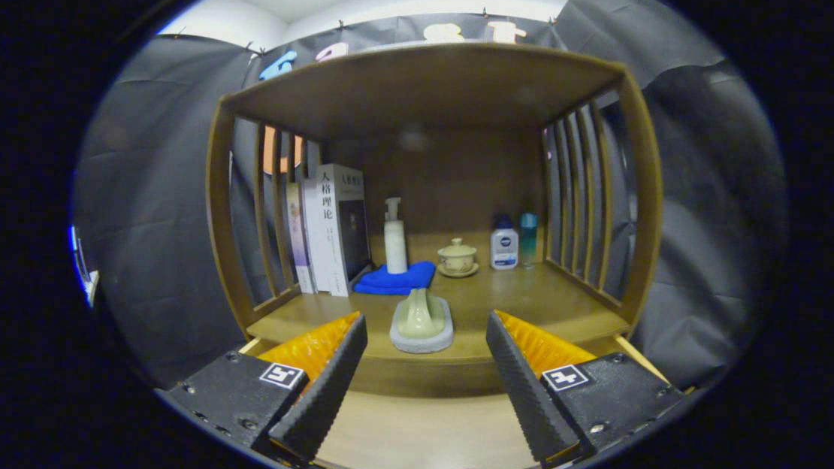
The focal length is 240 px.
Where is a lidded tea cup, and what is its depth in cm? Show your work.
Position in the image: (458, 257)
Edges: (439, 259), (476, 257)
Apparent span = √((476 - 439)² + (259 - 257)²) = 37 px
True span ≈ 7.5 cm
Depth = focal length · true span / apparent span = 240 · 7.5 / 37 = 48.6 cm
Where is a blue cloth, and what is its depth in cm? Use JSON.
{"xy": [394, 279], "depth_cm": 43.8}
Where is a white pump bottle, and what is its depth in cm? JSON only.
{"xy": [394, 237], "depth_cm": 51.8}
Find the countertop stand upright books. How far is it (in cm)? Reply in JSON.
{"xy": [329, 237], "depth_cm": 40.2}
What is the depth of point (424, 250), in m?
0.56
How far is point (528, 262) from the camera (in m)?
0.51
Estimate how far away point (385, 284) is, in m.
0.42
